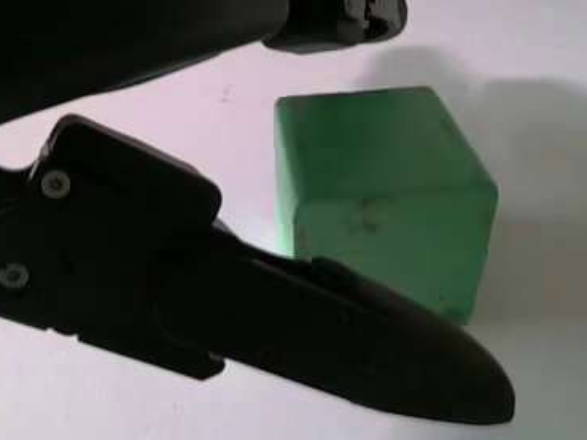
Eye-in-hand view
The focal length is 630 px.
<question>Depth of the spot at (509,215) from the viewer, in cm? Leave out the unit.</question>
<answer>20.6</answer>
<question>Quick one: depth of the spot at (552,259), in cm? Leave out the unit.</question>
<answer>19.3</answer>
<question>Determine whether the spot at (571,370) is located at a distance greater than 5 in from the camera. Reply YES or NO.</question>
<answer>YES.</answer>
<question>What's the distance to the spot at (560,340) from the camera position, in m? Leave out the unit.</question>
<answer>0.173</answer>
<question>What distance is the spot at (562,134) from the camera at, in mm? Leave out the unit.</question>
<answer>233</answer>
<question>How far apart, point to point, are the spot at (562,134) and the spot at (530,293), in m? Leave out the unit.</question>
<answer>0.077</answer>
